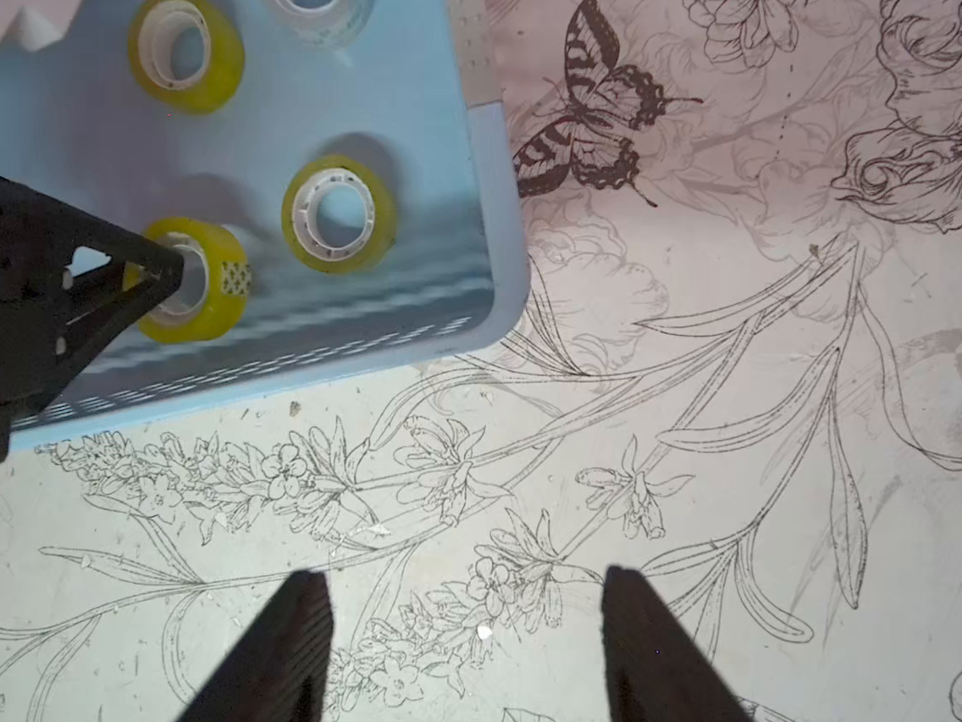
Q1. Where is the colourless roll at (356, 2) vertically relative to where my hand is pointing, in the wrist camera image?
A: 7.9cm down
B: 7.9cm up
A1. B

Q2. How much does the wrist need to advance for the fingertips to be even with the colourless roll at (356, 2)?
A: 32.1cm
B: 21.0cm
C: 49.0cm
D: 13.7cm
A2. B

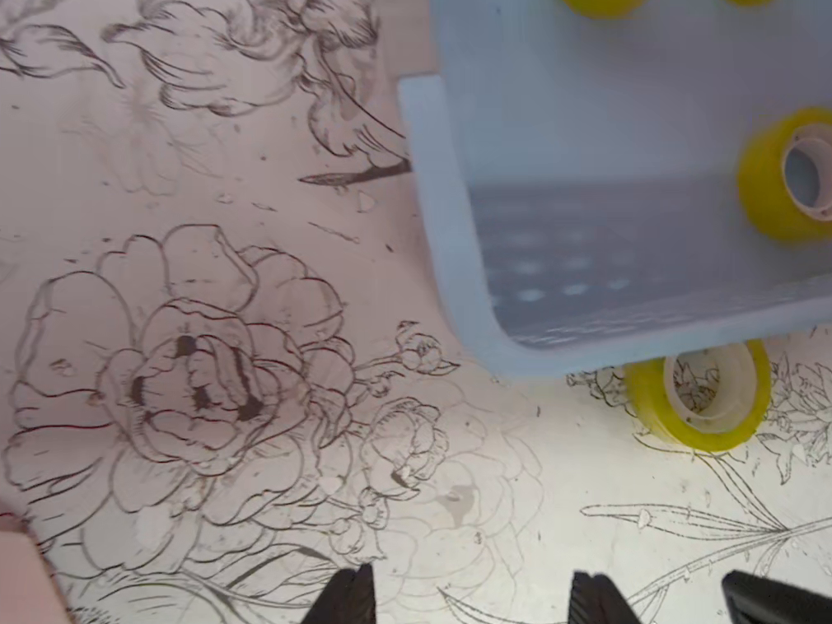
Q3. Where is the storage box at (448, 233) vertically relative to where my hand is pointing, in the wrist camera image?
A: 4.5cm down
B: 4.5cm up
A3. B

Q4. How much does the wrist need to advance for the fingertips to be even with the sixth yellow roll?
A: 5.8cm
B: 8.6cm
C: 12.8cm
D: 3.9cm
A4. B

